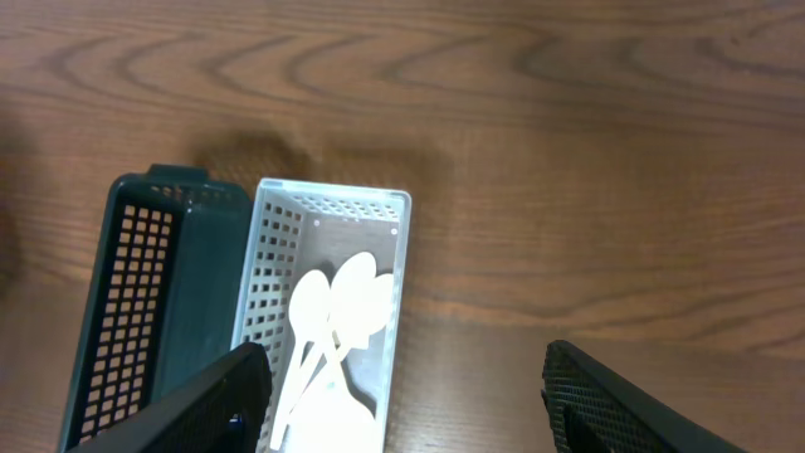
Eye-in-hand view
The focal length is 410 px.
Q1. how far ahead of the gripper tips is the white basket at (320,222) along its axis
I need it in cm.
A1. 29.7

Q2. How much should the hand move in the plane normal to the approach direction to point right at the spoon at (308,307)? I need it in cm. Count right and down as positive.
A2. [-8.6, 15.8]

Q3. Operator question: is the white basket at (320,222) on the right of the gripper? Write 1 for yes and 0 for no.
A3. 0

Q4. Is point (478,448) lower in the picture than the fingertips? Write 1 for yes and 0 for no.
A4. 1

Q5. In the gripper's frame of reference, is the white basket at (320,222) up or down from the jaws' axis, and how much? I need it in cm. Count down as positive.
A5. 9.5

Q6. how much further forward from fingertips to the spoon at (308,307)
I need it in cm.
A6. 24.3

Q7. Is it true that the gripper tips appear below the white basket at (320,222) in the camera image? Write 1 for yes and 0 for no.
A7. 1

